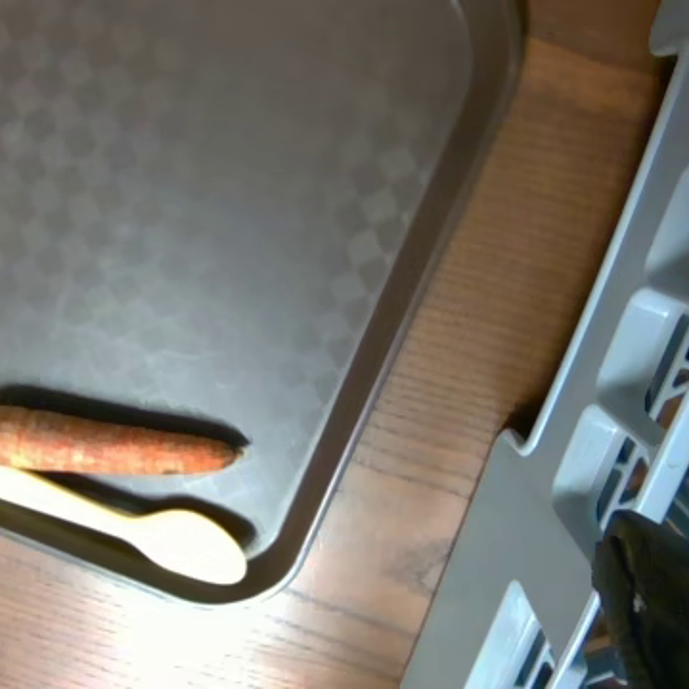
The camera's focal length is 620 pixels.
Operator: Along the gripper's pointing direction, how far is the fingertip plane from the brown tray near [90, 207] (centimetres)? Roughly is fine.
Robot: ~19 cm.
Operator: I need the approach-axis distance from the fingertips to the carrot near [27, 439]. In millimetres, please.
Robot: ~153 mm.
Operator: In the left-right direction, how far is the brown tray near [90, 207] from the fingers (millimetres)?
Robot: 81 mm to the left.
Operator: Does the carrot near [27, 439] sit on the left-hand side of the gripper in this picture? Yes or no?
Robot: Yes.
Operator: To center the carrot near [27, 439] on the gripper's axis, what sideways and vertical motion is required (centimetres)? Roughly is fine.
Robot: 11 cm to the left, 8 cm down.
